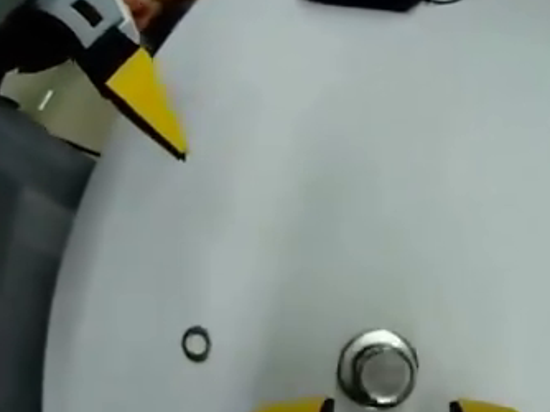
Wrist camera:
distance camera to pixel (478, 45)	22.4 centimeters
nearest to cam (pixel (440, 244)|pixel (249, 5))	pixel (440, 244)
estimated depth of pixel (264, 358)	16.6 centimeters
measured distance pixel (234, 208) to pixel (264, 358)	8.6 centimeters
